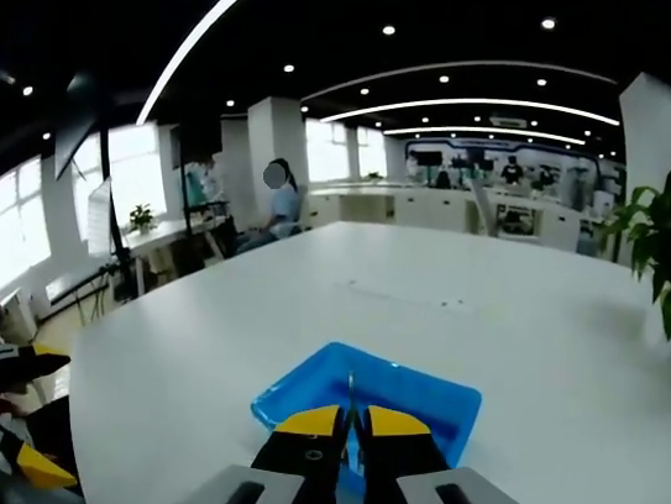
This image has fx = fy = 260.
Euclidean the seated person seen at (x=279, y=199)–pixel (x=455, y=399) (centimetres): 222.1
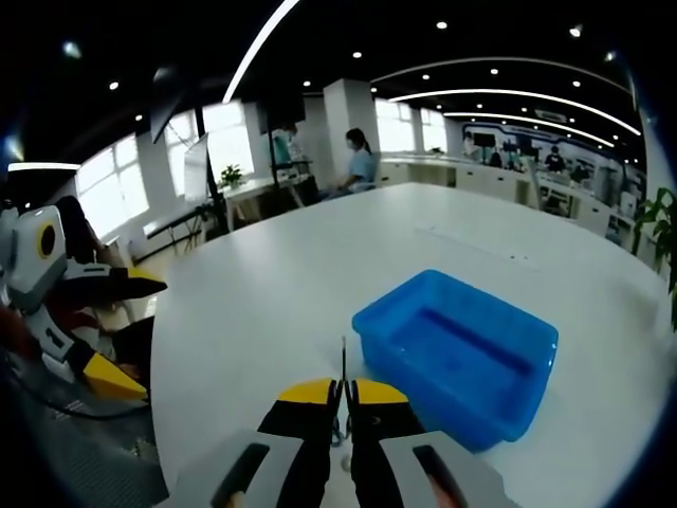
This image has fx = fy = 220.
Euclidean the blue container seen at (x=455, y=355)–pixel (x=499, y=139) (centimetres): 558.8
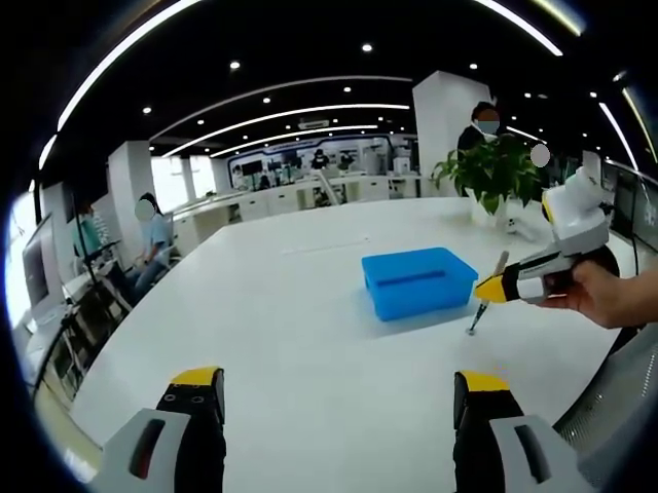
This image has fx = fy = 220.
Euclidean the potted plant seen at (x=495, y=174)–the blue open container seen at (x=418, y=279) (centimetres): 43.6
